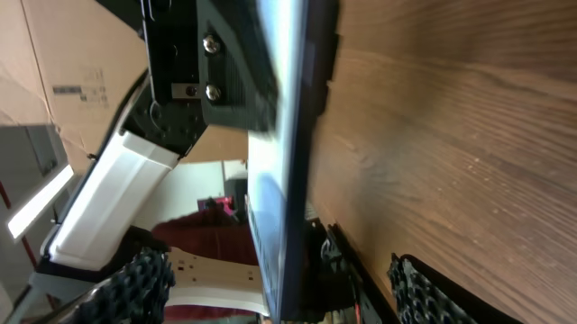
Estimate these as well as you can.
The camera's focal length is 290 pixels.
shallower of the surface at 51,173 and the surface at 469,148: The surface at 469,148.
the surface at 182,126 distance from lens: 23.9 centimetres.
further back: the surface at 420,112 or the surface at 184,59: The surface at 420,112.
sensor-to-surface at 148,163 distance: 25.8 centimetres.
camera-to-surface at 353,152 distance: 53.0 centimetres.
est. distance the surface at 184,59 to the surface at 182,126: 9.7 centimetres.
